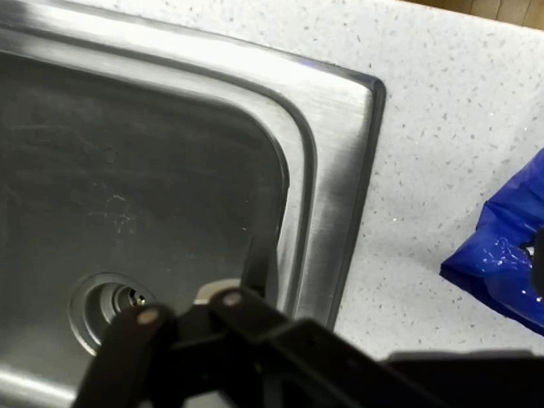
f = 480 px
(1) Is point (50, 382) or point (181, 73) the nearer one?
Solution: It's point (181, 73).
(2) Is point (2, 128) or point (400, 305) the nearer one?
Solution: It's point (400, 305).
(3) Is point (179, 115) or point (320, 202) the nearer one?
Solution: It's point (320, 202).
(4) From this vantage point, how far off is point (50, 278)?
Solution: The depth is 548 mm.
